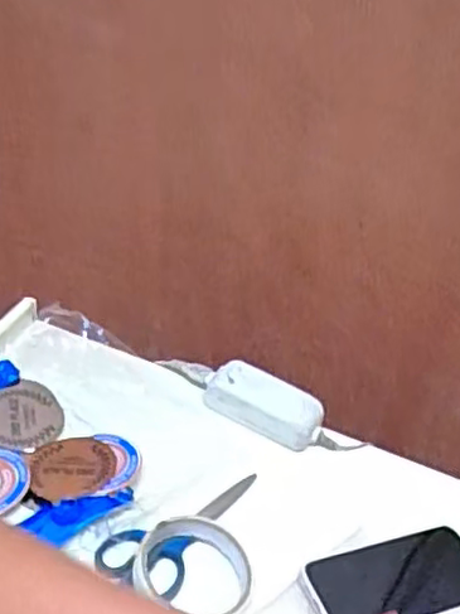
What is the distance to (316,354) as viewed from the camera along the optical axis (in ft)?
3.036

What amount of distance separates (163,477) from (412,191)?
37.9 centimetres

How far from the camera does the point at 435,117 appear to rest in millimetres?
781

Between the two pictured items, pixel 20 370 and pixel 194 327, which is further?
pixel 194 327

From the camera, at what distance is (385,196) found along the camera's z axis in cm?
82.8

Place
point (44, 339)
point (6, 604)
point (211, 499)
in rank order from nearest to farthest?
point (6, 604) < point (211, 499) < point (44, 339)

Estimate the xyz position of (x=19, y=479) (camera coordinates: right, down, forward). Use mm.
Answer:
(-170, 139, 633)

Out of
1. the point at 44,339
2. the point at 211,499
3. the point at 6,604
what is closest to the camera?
the point at 6,604

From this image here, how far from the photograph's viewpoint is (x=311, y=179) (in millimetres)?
851

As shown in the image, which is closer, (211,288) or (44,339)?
(44,339)

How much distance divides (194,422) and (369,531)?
0.603 ft

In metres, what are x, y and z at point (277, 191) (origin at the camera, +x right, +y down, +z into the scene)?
(0.051, -0.123, 0.875)

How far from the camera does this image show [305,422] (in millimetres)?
719

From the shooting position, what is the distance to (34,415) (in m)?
0.698

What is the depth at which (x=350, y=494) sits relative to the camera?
2.222 feet

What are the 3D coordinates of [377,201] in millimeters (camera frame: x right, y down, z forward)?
(149, -106, 833)

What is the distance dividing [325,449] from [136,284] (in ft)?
1.425

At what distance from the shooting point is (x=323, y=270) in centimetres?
87.7

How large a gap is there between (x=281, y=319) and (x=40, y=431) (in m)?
0.341

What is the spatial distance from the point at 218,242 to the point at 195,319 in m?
0.106

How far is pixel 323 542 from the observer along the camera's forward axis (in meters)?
0.633

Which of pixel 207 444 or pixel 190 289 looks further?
pixel 190 289

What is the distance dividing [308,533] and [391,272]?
1.036 feet
